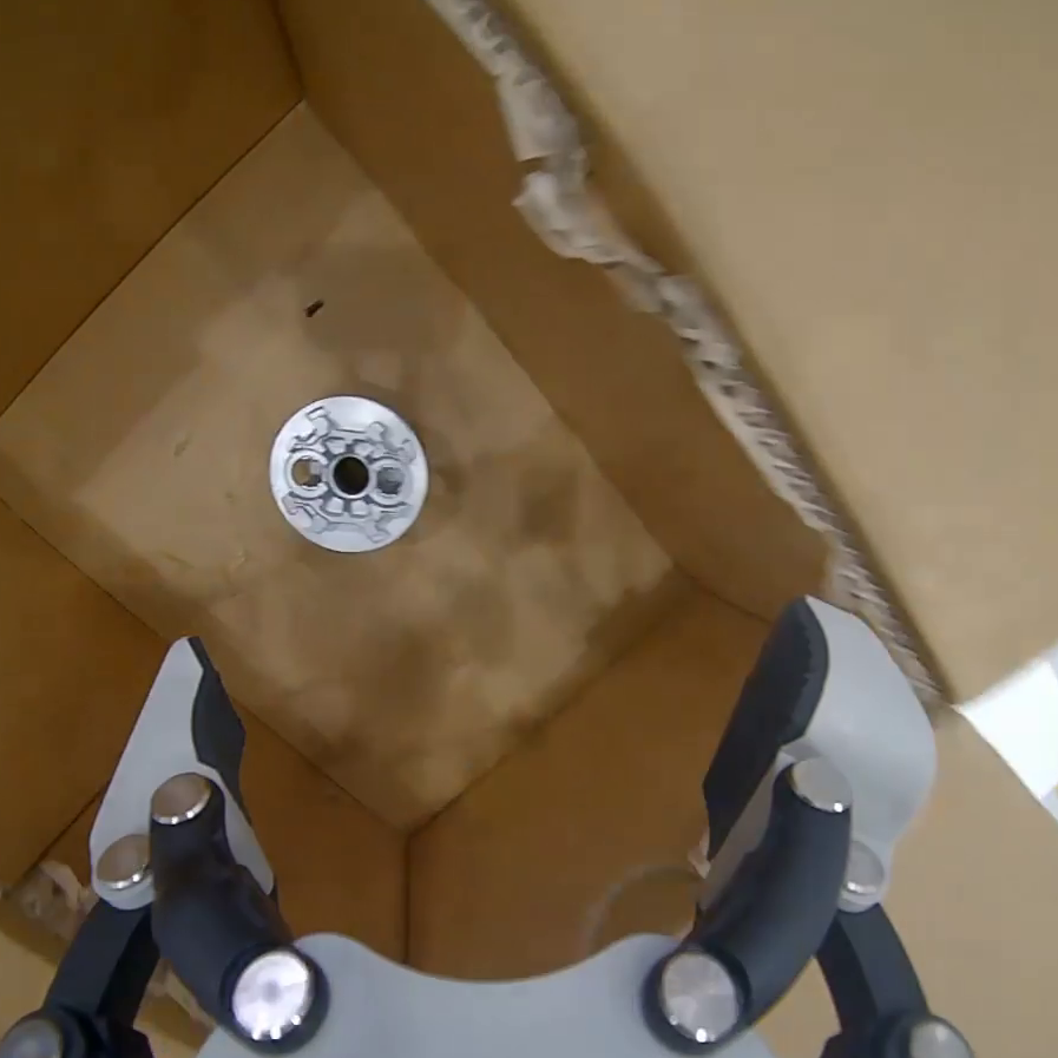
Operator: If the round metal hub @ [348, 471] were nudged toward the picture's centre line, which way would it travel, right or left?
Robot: right
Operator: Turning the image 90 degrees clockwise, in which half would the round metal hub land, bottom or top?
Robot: top
